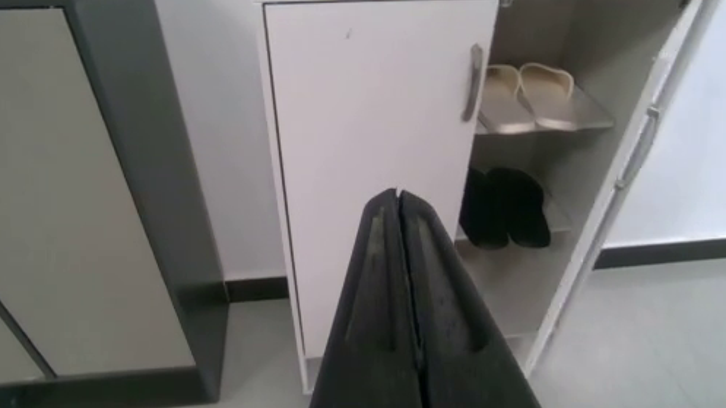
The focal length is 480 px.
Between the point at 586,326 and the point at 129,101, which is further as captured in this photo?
the point at 586,326

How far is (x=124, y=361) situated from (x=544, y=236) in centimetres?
77.0

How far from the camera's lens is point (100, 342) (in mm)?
786

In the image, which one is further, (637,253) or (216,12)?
(637,253)

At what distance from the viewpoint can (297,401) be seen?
0.957 meters

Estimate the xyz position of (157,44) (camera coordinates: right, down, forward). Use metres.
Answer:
(-0.317, -0.245, 0.739)

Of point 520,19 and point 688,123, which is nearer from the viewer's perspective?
point 520,19

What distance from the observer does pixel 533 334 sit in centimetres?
93.7

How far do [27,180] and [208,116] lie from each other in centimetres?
33.9

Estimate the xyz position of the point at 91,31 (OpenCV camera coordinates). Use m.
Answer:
(-0.295, -0.187, 0.520)

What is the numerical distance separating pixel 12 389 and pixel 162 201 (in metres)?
0.548

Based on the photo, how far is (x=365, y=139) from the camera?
2.037 ft

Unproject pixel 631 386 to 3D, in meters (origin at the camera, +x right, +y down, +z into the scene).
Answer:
(0.587, 0.399, 1.014)

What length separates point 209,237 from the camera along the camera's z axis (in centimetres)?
101.0

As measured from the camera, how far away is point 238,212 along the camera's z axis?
1.008 m

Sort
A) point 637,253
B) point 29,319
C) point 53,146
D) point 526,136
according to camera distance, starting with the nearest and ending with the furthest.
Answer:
point 53,146, point 29,319, point 526,136, point 637,253

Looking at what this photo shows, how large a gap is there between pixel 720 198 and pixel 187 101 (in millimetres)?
1282

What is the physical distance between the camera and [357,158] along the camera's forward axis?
2.085ft

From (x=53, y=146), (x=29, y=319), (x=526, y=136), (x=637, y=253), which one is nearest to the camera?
(x=53, y=146)

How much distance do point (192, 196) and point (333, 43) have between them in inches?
18.91

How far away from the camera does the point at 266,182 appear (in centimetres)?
96.6

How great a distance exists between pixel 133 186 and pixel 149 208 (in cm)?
5.3

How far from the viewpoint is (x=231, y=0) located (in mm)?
761
